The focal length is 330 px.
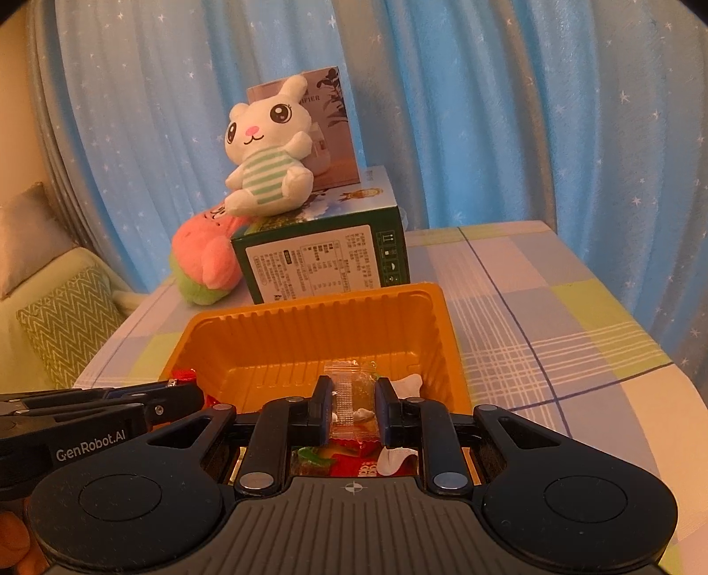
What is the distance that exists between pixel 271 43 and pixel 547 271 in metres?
0.69

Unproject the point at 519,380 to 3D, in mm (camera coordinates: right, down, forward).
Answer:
(157, 71, 280)

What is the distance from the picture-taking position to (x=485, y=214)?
654 mm

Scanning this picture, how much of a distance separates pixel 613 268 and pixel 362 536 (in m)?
0.80

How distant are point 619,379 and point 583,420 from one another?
69 mm

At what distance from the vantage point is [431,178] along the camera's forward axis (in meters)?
0.63

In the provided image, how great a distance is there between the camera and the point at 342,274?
39.5 centimetres

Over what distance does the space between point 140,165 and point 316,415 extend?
1.14m

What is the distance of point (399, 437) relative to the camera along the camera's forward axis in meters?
0.09

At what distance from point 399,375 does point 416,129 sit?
471 millimetres

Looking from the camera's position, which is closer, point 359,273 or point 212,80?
point 359,273

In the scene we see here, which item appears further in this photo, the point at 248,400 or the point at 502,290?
the point at 502,290

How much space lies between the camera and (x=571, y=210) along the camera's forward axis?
0.56 metres

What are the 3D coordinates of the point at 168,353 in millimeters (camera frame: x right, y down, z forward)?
(-266, 69, 423)

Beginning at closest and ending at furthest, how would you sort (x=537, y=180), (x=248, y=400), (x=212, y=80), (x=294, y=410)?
(x=294, y=410)
(x=248, y=400)
(x=537, y=180)
(x=212, y=80)

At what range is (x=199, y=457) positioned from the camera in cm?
6.1

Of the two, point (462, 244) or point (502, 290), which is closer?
point (502, 290)

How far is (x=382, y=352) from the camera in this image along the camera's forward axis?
1.107ft

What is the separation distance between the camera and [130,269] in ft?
3.87

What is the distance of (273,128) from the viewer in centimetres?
34.8

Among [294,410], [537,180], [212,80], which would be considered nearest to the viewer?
[294,410]

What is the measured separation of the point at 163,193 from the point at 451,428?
110.4 cm

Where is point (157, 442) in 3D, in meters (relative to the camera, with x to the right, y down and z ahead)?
(-0.048, 0.034, 0.066)
